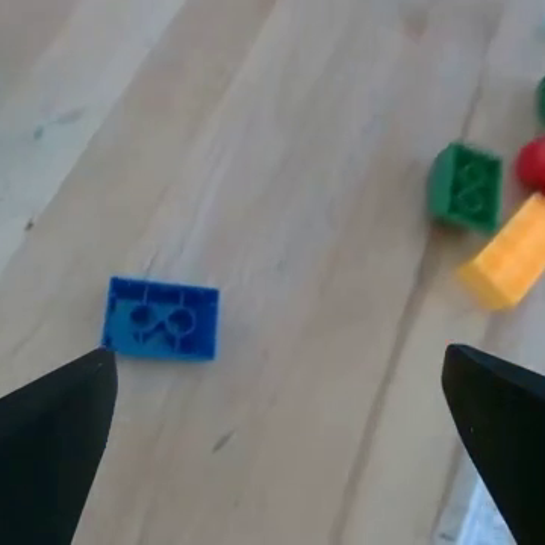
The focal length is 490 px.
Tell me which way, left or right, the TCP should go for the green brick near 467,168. right
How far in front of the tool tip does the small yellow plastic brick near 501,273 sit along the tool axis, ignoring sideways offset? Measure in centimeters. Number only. 14.5
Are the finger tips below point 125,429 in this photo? no
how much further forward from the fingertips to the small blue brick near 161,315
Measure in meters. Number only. 0.098
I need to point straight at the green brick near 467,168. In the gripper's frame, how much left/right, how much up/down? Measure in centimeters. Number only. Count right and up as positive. 11.9, 2.0
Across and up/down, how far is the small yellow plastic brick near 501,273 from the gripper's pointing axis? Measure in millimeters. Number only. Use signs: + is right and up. 131, -30
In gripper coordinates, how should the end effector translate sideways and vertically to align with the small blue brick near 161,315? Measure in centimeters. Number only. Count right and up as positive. -4.1, -3.3
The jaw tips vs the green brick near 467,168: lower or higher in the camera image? lower
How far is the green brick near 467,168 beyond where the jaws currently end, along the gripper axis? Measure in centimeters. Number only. 17.7
